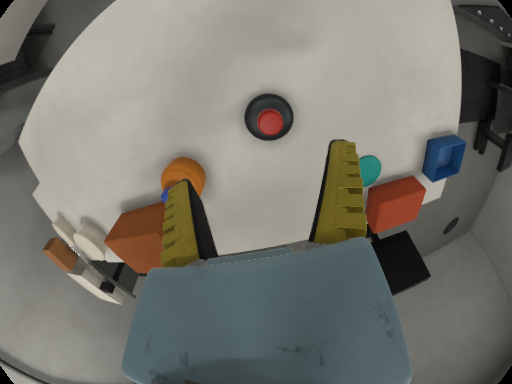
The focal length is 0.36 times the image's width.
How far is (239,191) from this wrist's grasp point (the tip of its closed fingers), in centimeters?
34.6

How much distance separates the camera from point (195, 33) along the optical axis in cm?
25.4

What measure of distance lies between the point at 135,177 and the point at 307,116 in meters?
0.48

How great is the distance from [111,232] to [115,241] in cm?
6.5

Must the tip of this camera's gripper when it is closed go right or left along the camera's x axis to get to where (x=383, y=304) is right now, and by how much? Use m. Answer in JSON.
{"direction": "right", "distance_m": 0.026}

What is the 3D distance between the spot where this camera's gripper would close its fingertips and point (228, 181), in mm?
332

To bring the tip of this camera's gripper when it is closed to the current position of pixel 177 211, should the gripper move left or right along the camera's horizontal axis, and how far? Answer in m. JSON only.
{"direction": "left", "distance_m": 0.050}

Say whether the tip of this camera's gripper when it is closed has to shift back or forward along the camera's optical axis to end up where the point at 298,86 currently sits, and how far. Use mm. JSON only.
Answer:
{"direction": "forward", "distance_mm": 185}

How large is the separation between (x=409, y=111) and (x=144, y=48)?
0.64 meters

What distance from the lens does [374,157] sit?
407mm

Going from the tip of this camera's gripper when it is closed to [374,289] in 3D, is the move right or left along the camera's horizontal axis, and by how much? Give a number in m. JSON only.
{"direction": "right", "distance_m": 0.025}

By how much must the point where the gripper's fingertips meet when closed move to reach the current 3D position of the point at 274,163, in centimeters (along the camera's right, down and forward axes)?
(4.1, -5.4, 29.3)

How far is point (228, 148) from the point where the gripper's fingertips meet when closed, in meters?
0.29

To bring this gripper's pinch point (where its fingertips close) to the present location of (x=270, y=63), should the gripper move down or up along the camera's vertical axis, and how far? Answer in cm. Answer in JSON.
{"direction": "up", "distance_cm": 23.3}

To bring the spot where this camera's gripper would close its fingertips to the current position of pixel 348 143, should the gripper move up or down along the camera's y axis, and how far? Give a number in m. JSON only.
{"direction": "up", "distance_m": 0.019}

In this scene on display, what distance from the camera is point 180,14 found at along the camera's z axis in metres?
0.22

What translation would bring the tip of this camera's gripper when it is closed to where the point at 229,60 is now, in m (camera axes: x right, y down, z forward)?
(-0.054, -0.240, 0.154)

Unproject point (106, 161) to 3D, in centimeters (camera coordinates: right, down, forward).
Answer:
(-43.9, -9.0, 41.9)

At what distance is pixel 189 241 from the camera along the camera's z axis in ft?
0.27

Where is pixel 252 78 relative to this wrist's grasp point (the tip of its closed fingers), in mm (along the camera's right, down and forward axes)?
(-10, -208, 177)
